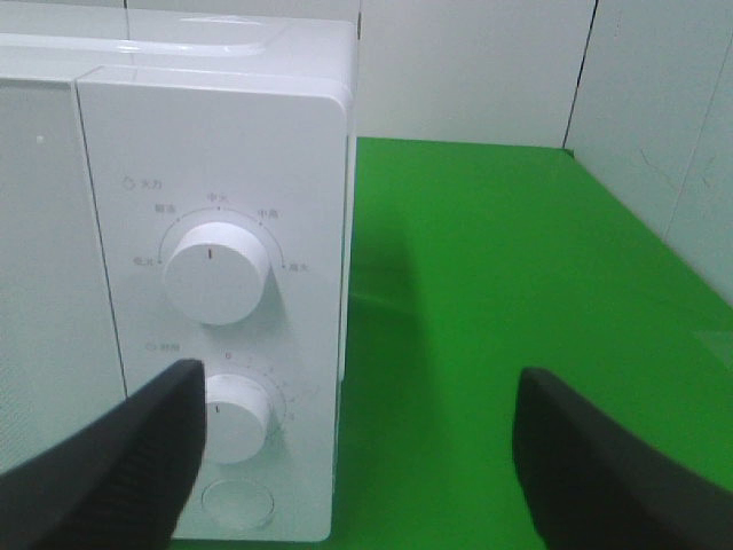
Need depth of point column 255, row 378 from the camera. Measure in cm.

24.7 centimeters.

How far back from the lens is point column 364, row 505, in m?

0.329 meters.

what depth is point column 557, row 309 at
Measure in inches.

20.1 inches.

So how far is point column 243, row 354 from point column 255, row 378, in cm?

1.3 centimeters.

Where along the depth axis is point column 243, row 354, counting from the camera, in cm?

24.1 centimeters.

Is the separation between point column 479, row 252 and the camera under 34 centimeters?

No.

